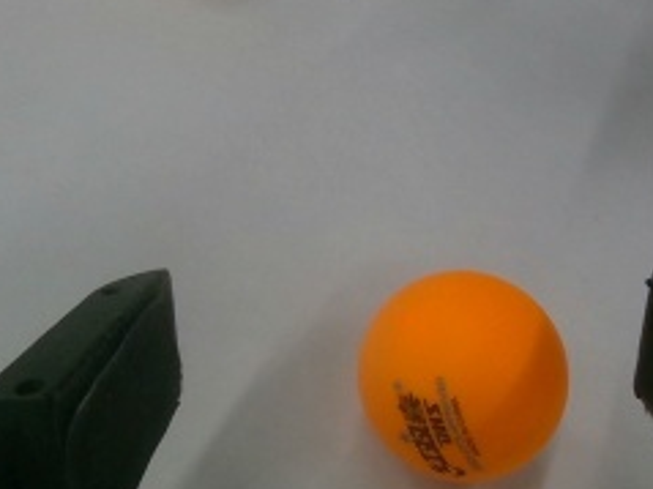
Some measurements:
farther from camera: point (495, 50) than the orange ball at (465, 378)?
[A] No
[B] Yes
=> B
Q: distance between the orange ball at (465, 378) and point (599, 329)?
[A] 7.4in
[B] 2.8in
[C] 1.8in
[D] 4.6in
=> B
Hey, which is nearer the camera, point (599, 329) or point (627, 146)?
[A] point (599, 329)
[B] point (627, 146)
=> A
